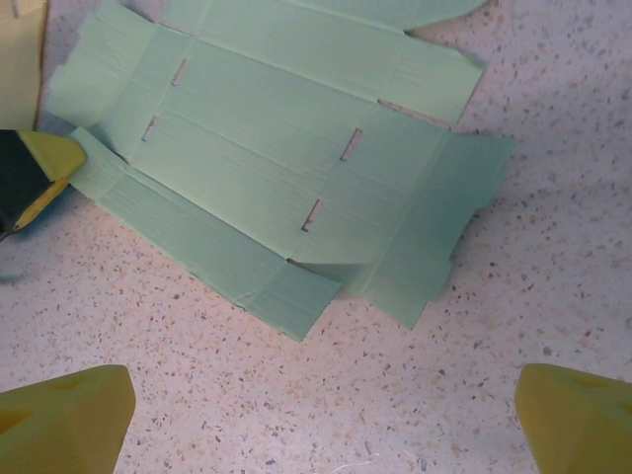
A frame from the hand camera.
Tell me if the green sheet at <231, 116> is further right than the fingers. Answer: no
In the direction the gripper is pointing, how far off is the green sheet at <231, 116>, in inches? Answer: 7.6 in more.
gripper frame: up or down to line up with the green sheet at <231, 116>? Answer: Shift up.
